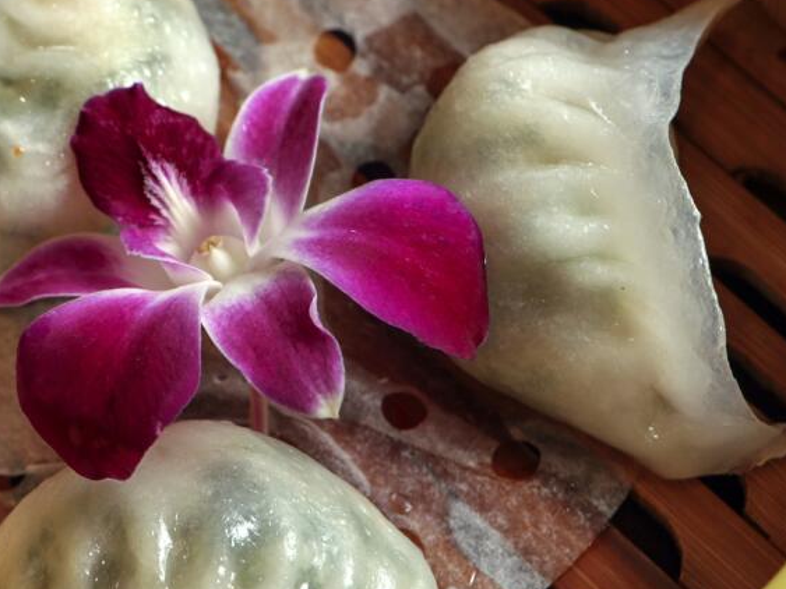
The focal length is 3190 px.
- the steamed dumpling @ (204, 588) z-depth (millimetres): 392
- the magenta orchid petal @ (399, 258) camera depth (millimetres): 396
- direct distance the magenta orchid petal @ (399, 258)–the perforated parchment liner @ (398, 390) (millimetres): 25
- the perforated parchment liner distance from lens (millimetres): 415
- measured depth of the purple orchid flower (millimetres): 403
